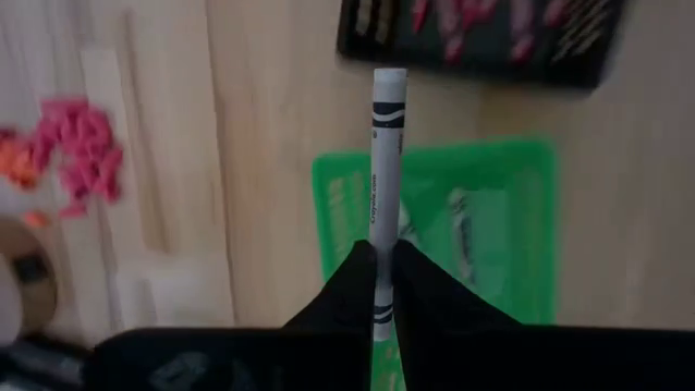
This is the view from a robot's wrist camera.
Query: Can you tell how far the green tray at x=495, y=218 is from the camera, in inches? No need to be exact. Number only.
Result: 8
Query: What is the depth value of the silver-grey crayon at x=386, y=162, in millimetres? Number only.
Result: 88
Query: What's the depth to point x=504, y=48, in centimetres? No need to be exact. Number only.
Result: 19
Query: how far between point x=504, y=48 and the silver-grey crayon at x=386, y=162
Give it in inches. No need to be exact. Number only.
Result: 6
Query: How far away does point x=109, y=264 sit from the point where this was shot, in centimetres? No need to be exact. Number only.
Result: 34
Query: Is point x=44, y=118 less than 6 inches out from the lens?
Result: No.
